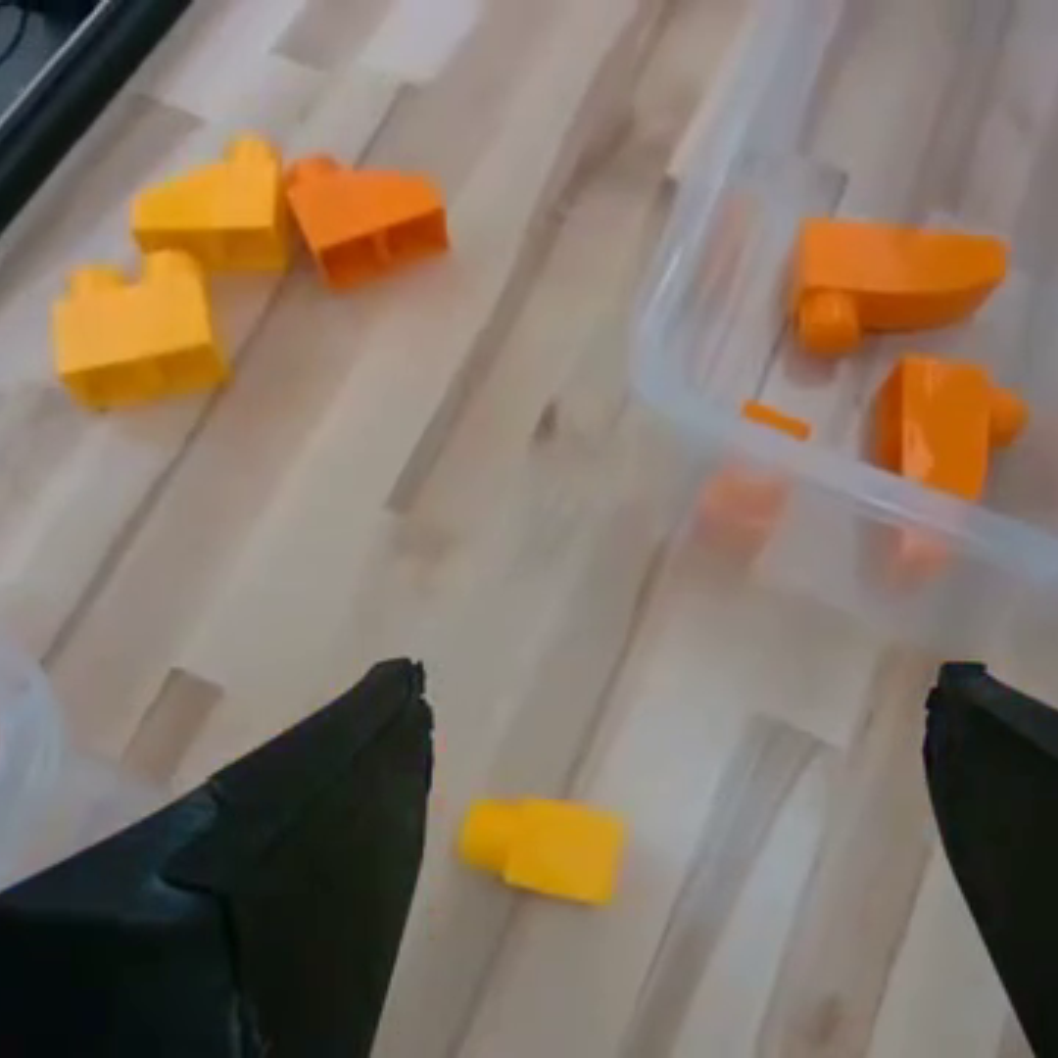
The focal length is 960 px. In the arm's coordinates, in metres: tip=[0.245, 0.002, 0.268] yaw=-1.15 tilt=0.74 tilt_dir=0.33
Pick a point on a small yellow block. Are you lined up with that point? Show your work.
Small yellow block: pixel (539, 847)
Spot straight below the gripper: (568, 858)
Offset right in the image ≈ -0.011 m
Offset up in the image ≈ 0.003 m
Image right, in the arm's axes = (cos(yaw), sin(yaw)) = (cos(-1.15), sin(-1.15)) = (0.408, -0.913)
Image up, in the arm's axes = (-sin(yaw), cos(yaw)) = (0.913, 0.408)
Move = offset right × image right + offset up × image up = -0.011 × (0.408, -0.913) + 0.003 × (0.913, 0.408) = (-0.002, 0.011) m
New position = tip + move = (0.245, 0.002) + (-0.002, 0.011) = (0.243, 0.013) m
Length of the move = √((-0.002)² + 0.011²) = 0.011 m
Lined up (within 0.02 m)? 0.011 < 0.02, so yes
